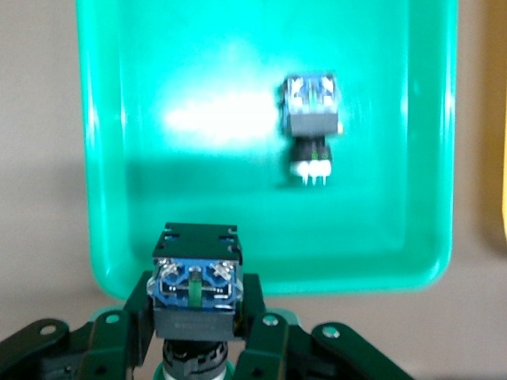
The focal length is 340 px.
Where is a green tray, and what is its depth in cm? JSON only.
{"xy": [192, 38], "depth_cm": 24.7}
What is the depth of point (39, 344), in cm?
10.2
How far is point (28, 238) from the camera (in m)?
0.255
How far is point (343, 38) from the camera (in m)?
0.250
